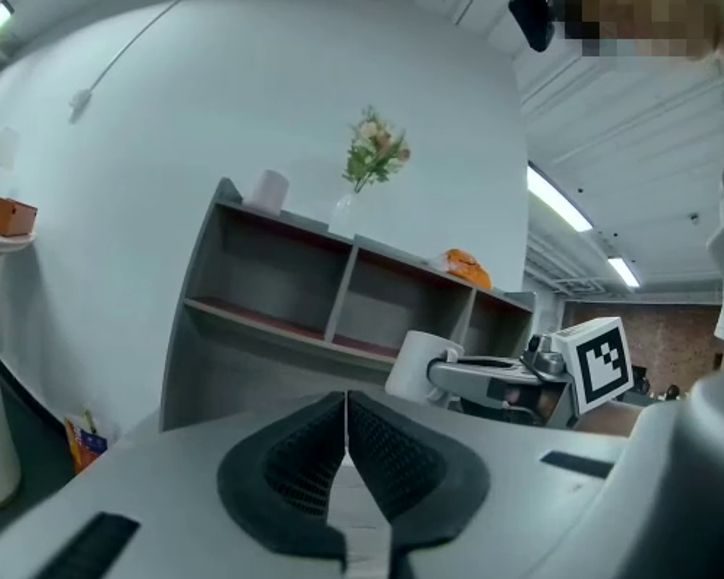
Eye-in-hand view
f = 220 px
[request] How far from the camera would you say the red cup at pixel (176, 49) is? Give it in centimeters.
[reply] Red cup not found
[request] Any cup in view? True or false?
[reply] True
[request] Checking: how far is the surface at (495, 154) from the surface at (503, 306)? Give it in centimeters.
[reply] 62.6
